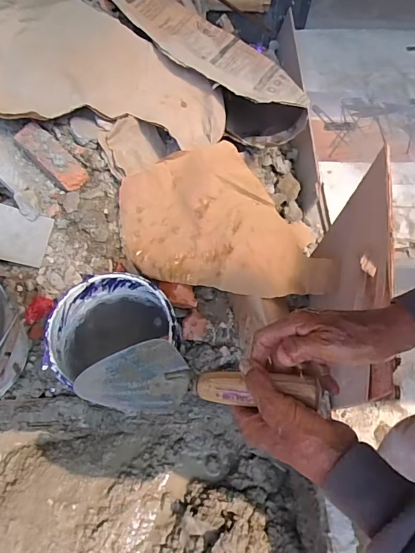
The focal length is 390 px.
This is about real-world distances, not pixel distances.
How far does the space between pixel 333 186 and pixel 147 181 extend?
23.07 inches

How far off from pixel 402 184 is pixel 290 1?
0.69m

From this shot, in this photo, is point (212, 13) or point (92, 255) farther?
point (212, 13)

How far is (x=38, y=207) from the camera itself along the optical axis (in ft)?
2.30

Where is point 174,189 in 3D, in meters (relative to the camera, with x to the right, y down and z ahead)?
(-0.064, -0.168, 0.764)

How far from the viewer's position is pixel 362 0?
4.705 ft

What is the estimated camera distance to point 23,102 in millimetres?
660

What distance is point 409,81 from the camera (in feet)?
4.30

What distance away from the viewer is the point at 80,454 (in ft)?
2.75

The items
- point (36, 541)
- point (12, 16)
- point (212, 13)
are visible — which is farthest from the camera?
point (212, 13)

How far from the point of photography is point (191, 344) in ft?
2.53

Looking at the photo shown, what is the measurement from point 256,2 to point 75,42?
2.480 feet

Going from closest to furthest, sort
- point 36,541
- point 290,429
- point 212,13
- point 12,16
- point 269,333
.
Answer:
point 290,429 < point 269,333 < point 12,16 < point 36,541 < point 212,13

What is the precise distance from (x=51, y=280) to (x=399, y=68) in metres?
1.33

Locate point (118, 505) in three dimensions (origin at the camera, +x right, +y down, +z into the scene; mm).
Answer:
(-177, 457, 784)

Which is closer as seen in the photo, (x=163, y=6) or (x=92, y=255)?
(x=92, y=255)

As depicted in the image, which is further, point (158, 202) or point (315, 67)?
point (315, 67)

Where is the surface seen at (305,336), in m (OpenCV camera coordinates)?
(0.091, 0.056, 0.365)

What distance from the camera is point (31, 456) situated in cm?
87.0

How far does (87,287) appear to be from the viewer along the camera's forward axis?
23.46 inches

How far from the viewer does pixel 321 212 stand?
1044 millimetres

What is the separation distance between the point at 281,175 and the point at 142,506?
0.88 m

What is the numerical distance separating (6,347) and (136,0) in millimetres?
744
